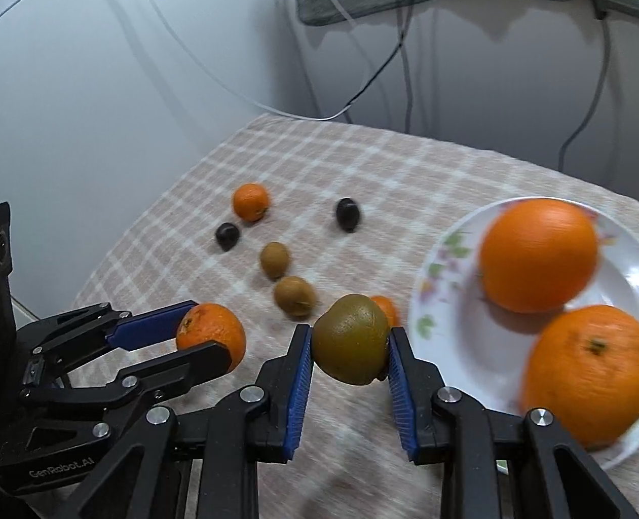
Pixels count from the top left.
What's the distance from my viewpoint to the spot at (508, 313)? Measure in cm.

Approximately 16 cm

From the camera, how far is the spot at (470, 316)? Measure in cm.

Approximately 17 cm

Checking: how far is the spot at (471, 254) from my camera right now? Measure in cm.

Approximately 18 cm

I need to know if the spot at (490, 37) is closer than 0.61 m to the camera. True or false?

True

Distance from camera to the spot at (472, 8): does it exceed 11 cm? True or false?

True

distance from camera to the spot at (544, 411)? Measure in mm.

Approximately 60 mm

